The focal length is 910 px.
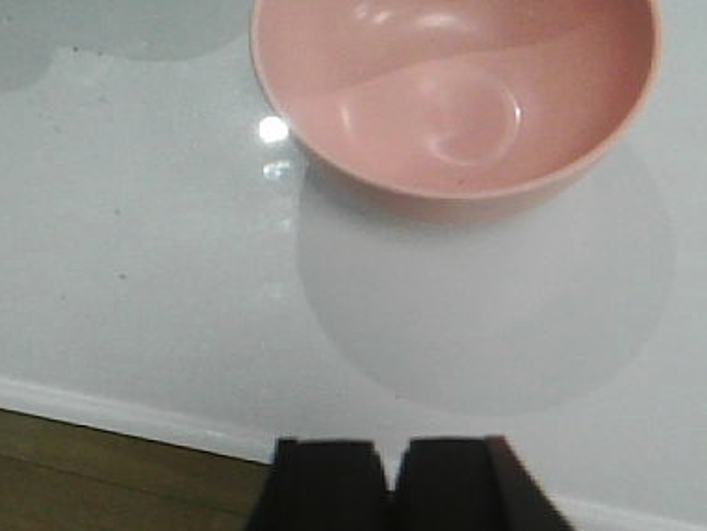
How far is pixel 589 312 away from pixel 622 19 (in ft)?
0.342

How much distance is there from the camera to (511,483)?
9.7 cm

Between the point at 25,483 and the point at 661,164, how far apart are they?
3.144ft

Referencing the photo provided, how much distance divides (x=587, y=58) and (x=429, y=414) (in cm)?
14.4

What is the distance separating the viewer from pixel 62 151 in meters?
0.354

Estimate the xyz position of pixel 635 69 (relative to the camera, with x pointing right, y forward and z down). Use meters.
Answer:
(0.093, 0.298, -0.064)

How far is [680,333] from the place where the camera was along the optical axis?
312 millimetres

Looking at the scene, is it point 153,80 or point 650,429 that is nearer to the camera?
point 650,429

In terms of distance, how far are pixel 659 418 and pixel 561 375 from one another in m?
0.034

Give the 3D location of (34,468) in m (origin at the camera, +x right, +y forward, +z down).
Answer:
(-0.380, 1.107, 0.242)

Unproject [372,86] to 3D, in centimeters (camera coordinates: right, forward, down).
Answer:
(0.7, 35.1, -6.9)

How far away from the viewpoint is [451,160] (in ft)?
1.097

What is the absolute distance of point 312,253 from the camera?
0.332m

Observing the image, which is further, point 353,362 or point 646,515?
point 353,362

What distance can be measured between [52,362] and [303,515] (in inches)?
9.70

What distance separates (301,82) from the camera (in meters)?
0.321

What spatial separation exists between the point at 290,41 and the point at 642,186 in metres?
0.140

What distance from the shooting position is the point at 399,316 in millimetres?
320

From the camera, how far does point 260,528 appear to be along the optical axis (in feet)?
0.295

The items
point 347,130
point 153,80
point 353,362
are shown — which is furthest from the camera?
point 153,80

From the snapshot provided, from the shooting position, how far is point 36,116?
1.186 ft

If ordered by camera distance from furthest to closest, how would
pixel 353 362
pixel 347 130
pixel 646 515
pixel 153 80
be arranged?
pixel 153 80 > pixel 347 130 > pixel 353 362 > pixel 646 515
